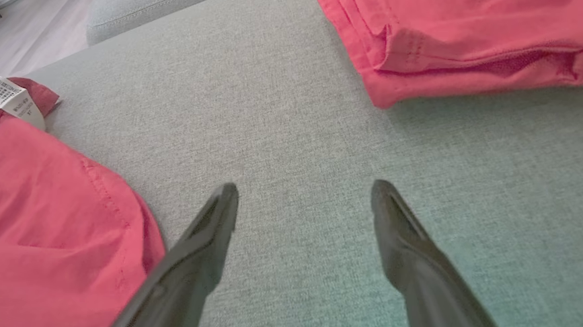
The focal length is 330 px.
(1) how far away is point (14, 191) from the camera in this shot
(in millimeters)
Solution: 219
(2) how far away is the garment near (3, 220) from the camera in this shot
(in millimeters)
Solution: 213
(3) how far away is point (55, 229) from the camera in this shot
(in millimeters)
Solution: 194
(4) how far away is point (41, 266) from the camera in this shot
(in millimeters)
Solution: 167
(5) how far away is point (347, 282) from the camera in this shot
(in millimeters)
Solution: 142
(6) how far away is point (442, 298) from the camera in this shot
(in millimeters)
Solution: 67
